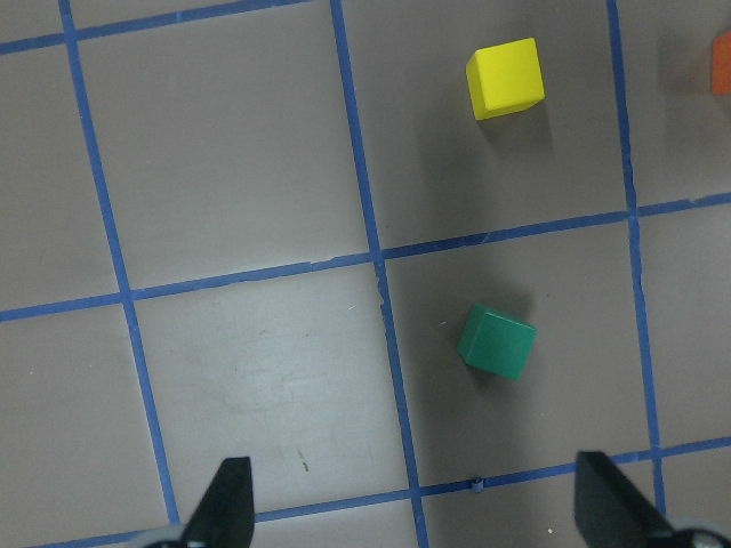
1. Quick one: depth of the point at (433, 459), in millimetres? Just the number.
518
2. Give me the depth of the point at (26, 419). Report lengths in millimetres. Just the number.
509
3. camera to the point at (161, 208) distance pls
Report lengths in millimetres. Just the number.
487
